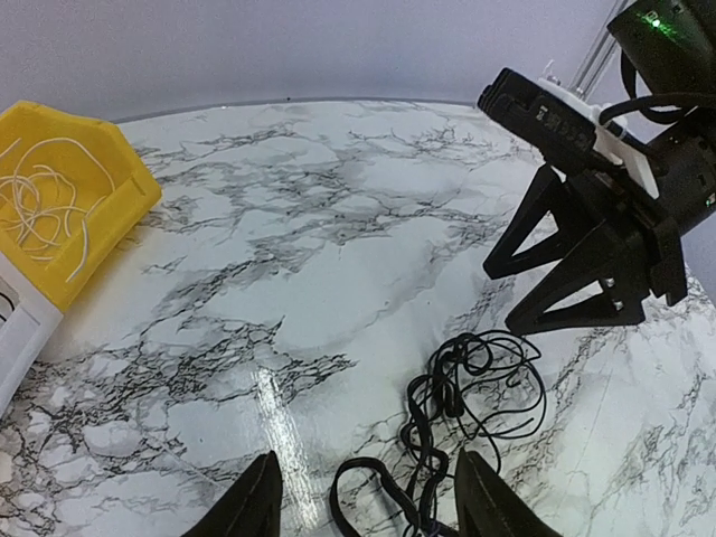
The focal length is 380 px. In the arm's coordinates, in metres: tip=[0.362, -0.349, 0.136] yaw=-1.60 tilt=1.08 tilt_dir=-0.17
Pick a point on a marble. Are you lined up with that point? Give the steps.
Marble: pixel (266, 313)
Where the gripper would land if lowered straight down: (316, 493)
Offset right in the image ≈ -0.040 m
Offset up in the image ≈ 0.116 m
Image right, in the arm's axes = (cos(yaw), sin(yaw)) = (cos(-1.60), sin(-1.60)) = (-0.029, -1.000)
Image up, in the arm's axes = (-sin(yaw), cos(yaw)) = (1.000, -0.029)
Move = offset right * image right + offset up * image up = -0.040 * (-0.029, -1.000) + 0.116 * (1.000, -0.029) = (0.117, 0.037) m
Target = tip + move = (0.362, -0.349) + (0.117, 0.037) = (0.479, -0.312) m
Length of the move = sqrt(0.117^2 + 0.037^2) = 0.123 m
Lined up (within 0.02 m)? 0.123 >= 0.02, so no
